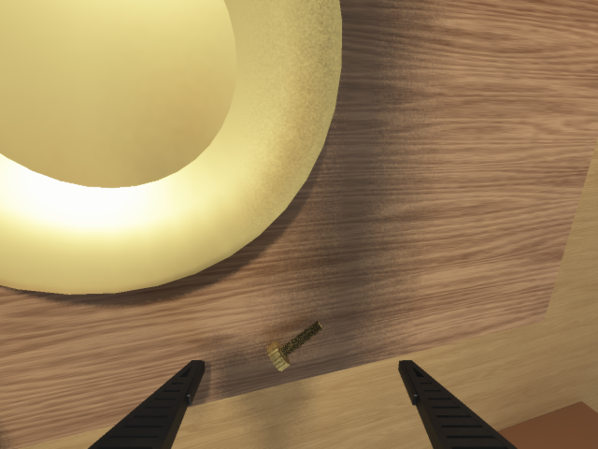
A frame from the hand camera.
Is the plate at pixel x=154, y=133 at a distance of less than 20 centimetres from the tips of the gripper fingers? Answer: yes
offset fingertips→pixel x=263, y=19, gripper frame, all three axes
(Unit: centimeters) No need to be exact. Write numbers in words. Answer: one centimetre left, then fifteen centimetres up, then one centimetre forward
how far left or right do the fingers have to go to be in line with the bolt
(Unit: centimeters) No need to be exact. Write numbers in words. Answer: one centimetre left
Question for the scene: gripper goes 3 centimetres ahead in its facing direction — is the bolt still beyond it? Answer: no
What's the straight-line gap from fingertip to pixel x=392, y=99? (Unit: centimeters) No need to be exact. Write numbers in words. Answer: fourteen centimetres
how much distance between gripper fingers and pixel x=320, y=261
(Unit: centimeters) No need to be exact. Write numbers in words. Answer: five centimetres
